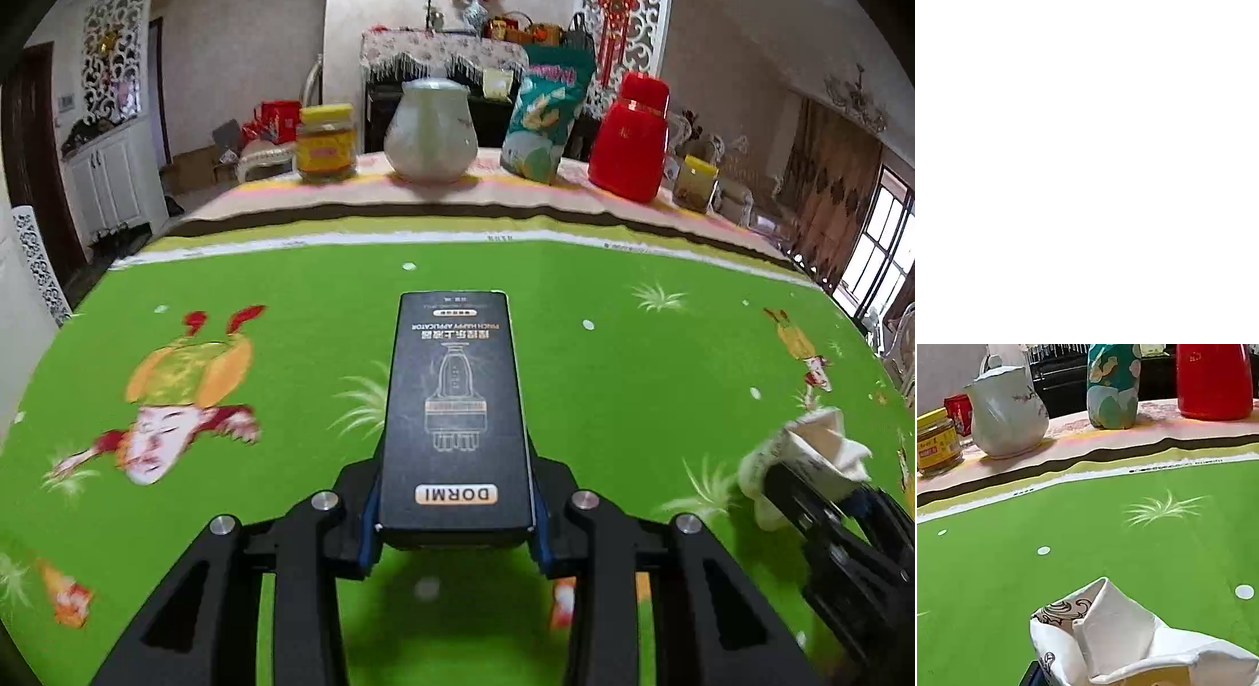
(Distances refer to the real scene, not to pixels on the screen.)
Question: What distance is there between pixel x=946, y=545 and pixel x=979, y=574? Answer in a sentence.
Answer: It comes to 81 millimetres.

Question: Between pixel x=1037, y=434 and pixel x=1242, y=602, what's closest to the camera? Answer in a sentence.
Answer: Pretty sure it's pixel x=1242, y=602.

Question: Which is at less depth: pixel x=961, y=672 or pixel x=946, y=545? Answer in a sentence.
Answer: Pixel x=961, y=672 is nearer.

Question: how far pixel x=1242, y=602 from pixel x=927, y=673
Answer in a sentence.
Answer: That's roughly 200 millimetres.

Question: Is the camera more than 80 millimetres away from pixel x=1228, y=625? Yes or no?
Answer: yes

